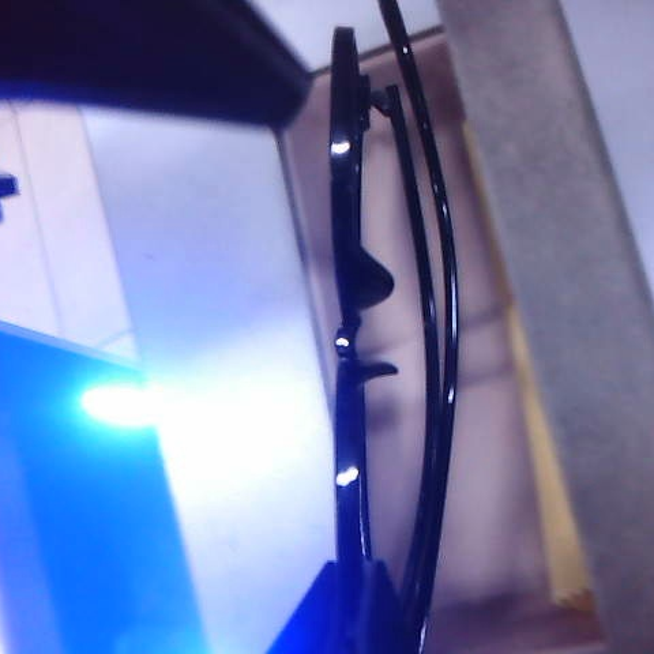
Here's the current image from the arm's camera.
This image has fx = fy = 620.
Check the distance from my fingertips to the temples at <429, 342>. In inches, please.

3.0 inches

